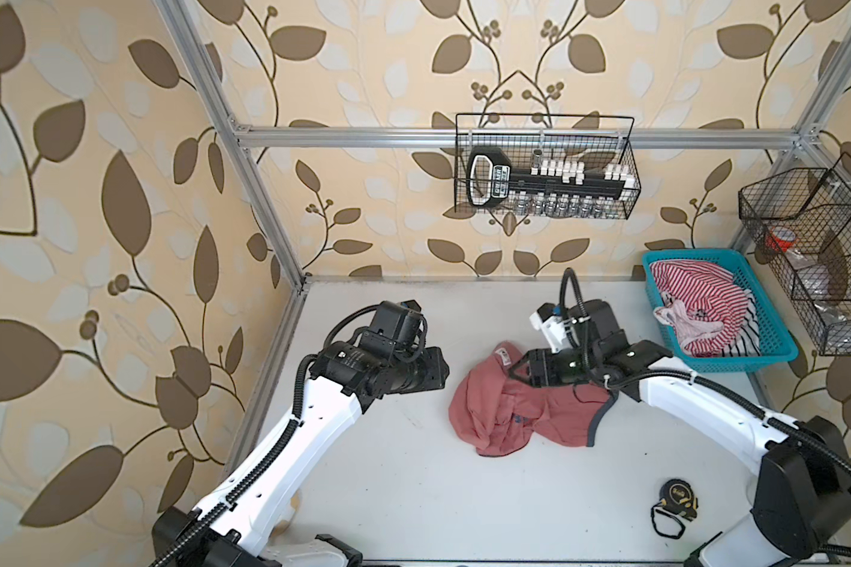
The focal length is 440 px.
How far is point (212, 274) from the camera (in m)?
0.914
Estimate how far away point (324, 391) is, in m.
0.507
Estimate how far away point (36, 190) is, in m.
0.545
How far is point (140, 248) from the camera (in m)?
0.707
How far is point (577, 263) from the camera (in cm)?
122.7
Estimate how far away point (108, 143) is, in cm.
64.8
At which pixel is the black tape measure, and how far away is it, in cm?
(664, 509), 83.5 cm
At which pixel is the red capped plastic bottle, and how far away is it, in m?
(823, 283), 0.803 m
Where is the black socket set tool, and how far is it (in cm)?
(546, 187), 85.5 cm
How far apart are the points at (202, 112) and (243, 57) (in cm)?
14.0
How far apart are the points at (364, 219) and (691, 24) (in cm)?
79.1
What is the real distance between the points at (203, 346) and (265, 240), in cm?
35.7
